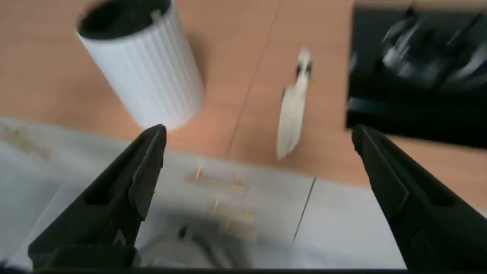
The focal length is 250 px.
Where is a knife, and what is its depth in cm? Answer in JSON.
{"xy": [293, 106], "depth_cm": 42.6}
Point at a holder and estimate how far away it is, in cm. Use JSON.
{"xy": [144, 65], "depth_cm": 35.5}
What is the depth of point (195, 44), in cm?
56.4
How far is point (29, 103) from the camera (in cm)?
53.7
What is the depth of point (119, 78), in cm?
35.5
